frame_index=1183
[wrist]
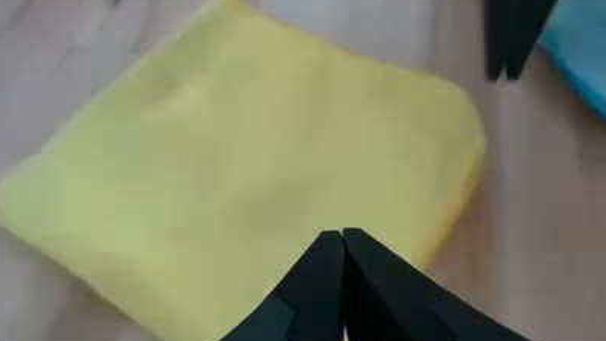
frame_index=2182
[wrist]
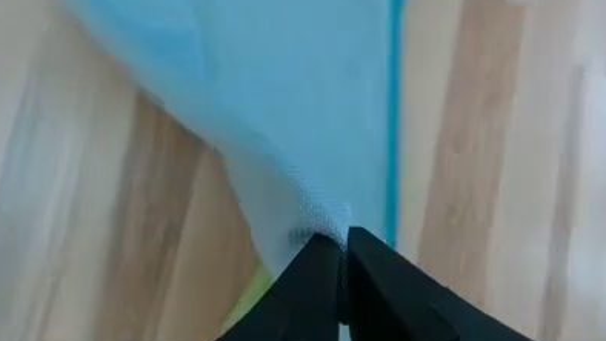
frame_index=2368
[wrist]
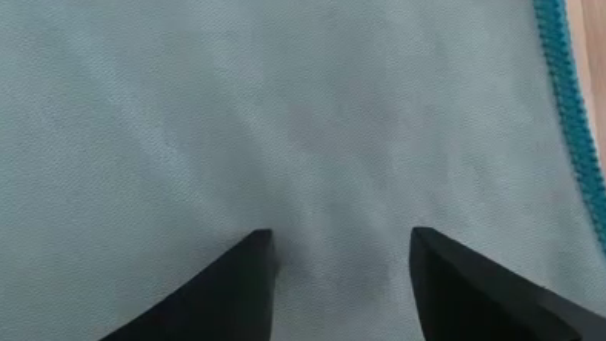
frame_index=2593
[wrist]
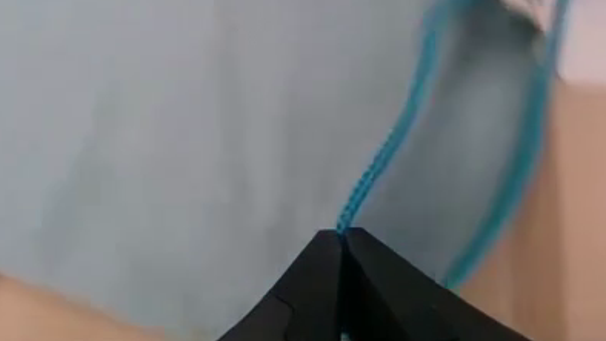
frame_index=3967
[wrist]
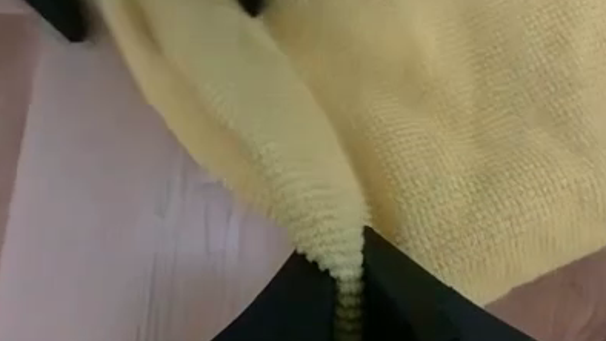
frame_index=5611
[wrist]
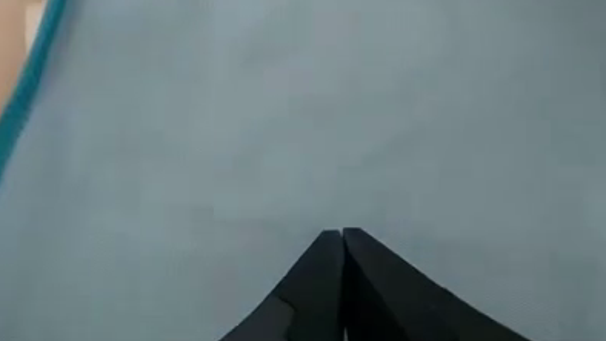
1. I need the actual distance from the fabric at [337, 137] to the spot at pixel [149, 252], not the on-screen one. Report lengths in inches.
2.1 in.
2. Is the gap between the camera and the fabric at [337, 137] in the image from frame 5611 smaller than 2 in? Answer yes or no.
No.
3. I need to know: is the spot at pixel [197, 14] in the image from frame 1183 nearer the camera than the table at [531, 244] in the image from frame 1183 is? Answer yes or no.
No.
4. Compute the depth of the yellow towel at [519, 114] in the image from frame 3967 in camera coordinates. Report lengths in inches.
5.2 in.
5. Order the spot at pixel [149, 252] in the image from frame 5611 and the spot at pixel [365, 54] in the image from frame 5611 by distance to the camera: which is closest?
The spot at pixel [149, 252] in the image from frame 5611.
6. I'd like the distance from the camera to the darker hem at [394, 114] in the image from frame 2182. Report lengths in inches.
11.3 in.
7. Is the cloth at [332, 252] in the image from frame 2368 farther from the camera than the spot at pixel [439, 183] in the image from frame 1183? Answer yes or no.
No.
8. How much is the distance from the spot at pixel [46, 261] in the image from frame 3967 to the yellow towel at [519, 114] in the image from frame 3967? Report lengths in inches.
5.4 in.
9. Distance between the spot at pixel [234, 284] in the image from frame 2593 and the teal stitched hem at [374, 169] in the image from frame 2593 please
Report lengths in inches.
2.4 in.
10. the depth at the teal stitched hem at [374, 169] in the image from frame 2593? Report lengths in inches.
6.7 in.
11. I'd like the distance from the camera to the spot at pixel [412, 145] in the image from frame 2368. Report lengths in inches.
4.6 in.
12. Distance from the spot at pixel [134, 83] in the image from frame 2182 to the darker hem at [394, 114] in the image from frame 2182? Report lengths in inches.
5.6 in.
